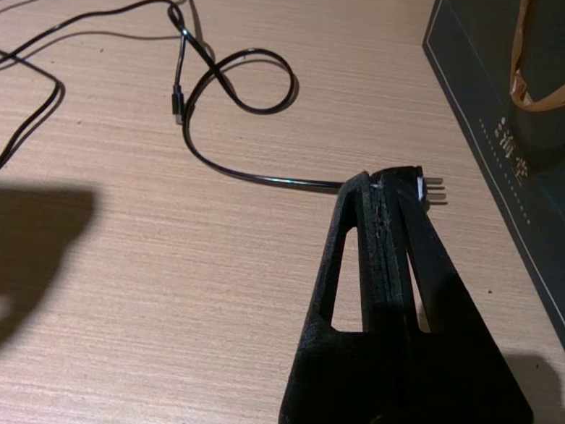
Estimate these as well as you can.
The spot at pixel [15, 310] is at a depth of 28.3 centimeters.
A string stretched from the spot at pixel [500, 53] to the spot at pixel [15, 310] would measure 32.3 centimeters.
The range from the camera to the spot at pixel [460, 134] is 34.0 centimeters.
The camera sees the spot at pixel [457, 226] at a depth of 30.0 centimeters.
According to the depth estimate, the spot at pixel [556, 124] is 23.3 centimeters from the camera.
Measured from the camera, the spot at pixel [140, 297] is 28.3 centimeters away.
